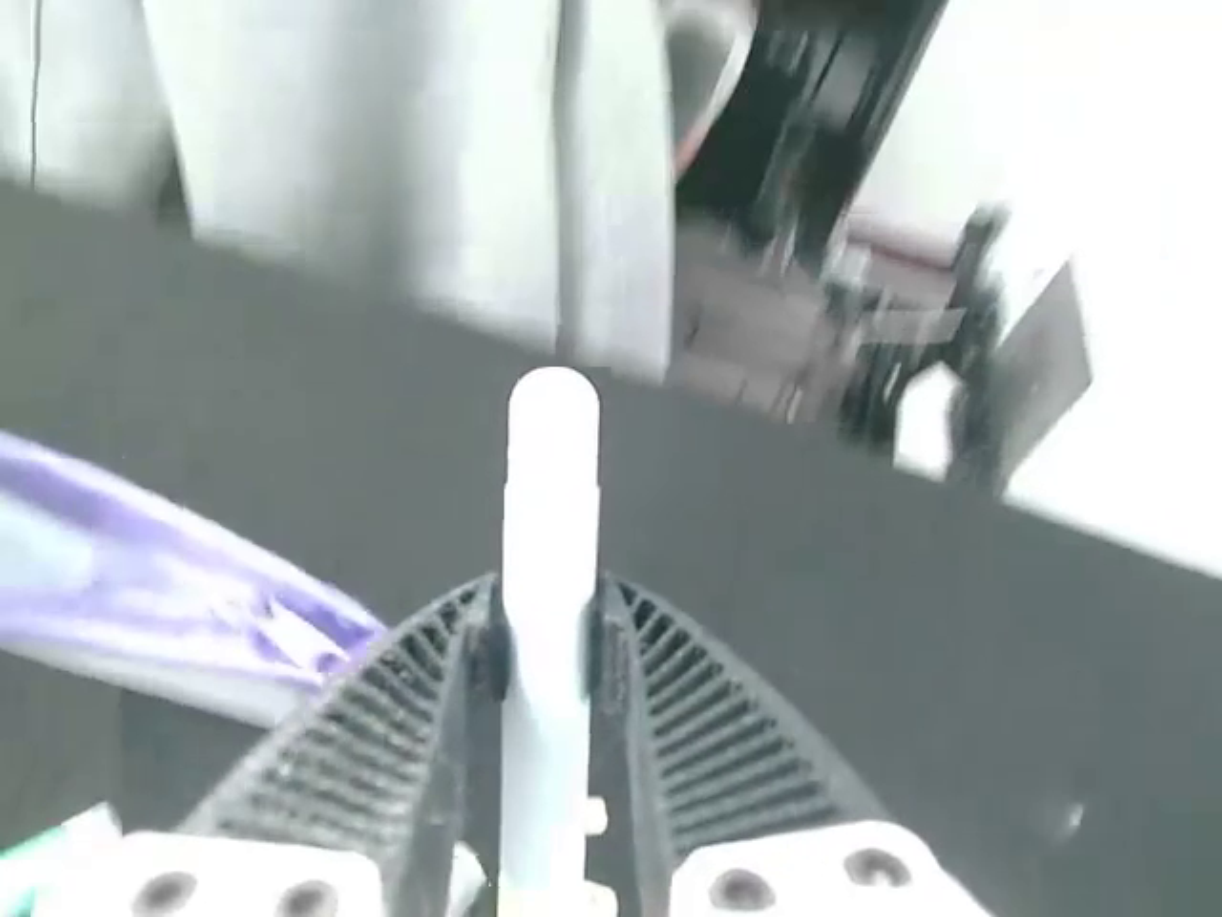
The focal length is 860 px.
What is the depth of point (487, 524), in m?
0.409
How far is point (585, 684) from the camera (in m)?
0.126
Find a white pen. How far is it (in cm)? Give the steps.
Location: (550, 554)
Endpoints: (507, 641), (588, 643)
Size in the image = √((588 − 507)² + (643 − 641)²) = 81 px
Physical size ≈ 1.1 cm
Distance from the camera = focal length × physical size ÷ size in the image = 860 × 1.1 ÷ 81 = 11.7 cm
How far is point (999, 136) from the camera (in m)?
1.569
